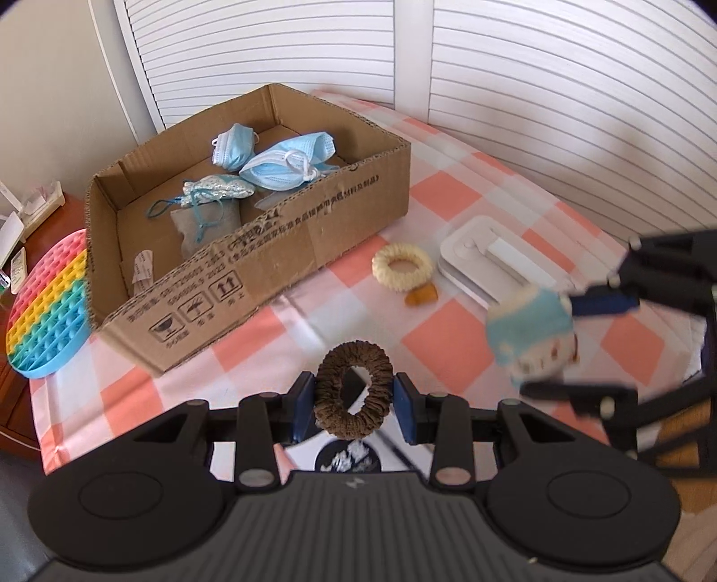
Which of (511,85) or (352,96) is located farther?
(352,96)

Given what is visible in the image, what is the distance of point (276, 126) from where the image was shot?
0.394 m

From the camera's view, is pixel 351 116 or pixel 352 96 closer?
pixel 351 116

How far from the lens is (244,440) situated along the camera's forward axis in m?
0.075

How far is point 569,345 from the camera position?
13.6 cm

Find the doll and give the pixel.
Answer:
(531, 331)

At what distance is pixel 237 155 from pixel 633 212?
52.4 cm

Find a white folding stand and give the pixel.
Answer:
(493, 264)

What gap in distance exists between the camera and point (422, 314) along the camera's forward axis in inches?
9.45

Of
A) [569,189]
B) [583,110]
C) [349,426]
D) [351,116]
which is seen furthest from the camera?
[569,189]

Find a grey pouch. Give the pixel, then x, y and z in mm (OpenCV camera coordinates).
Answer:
(204, 224), at (-124, -63, 251)

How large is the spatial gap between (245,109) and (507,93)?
0.331 m

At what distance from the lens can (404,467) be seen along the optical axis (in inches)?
6.37

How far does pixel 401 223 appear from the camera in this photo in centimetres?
29.1

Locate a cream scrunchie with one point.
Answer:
[401, 273]

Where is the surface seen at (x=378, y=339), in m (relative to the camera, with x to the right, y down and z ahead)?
(0.017, 0.027, 0.231)

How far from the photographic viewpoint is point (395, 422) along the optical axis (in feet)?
0.579

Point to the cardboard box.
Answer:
[314,237]

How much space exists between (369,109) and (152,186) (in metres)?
0.311

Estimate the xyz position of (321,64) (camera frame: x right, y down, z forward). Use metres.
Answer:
(-0.054, -0.387, 0.445)

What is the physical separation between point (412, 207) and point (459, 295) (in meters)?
0.103

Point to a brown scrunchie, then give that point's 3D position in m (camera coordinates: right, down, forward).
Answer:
(354, 394), at (0.000, 0.054, 0.188)

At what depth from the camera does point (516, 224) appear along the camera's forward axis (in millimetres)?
280
